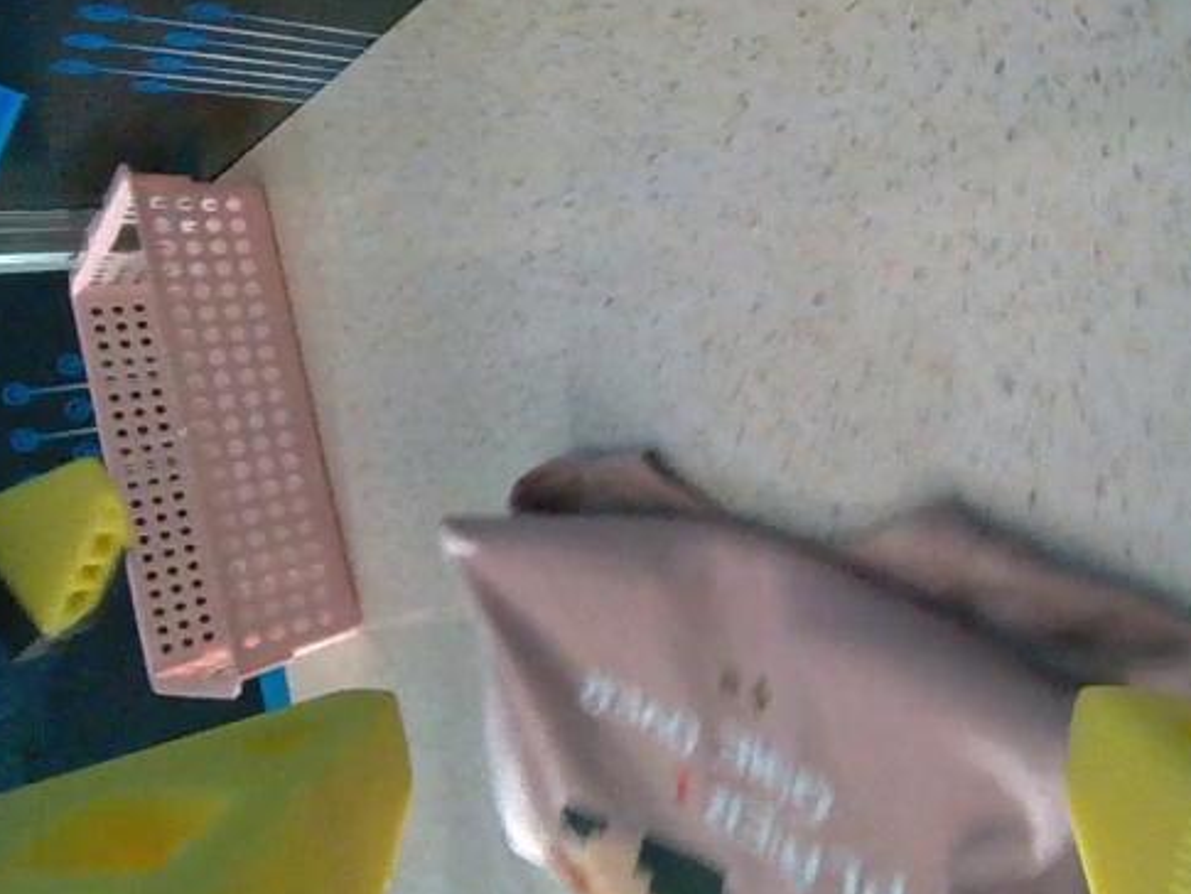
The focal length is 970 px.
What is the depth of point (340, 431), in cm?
61.3
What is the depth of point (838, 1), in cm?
28.9
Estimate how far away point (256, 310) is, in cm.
62.6
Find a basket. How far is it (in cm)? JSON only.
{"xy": [239, 575], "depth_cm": 58.0}
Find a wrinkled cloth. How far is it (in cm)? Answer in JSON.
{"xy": [774, 742], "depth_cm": 31.1}
